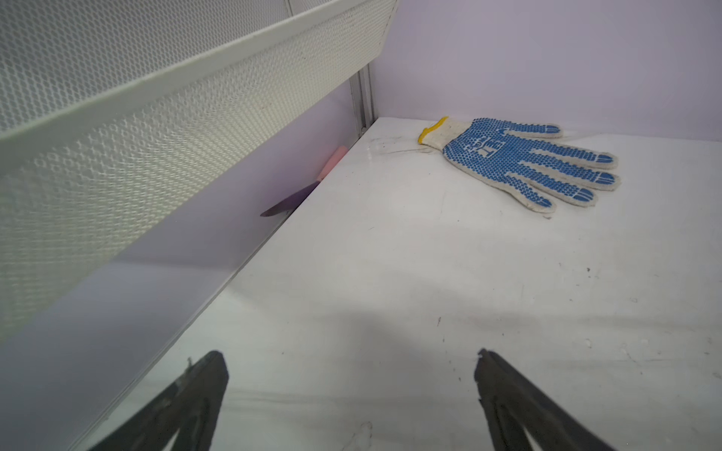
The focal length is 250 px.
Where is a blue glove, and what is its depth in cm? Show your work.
Position in the image: (487, 147)
Endpoints: (454, 120), (595, 195)
Apparent size = sqrt((595 - 454)^2 + (195 - 120)^2) = 160 px
Real size: about 20.0 cm
Depth = focal length * real size / apparent size = 250 * 20.0 / 160 = 31.2 cm
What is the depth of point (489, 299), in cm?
20.7
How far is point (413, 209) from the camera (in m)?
0.29
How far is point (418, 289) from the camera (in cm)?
22.5
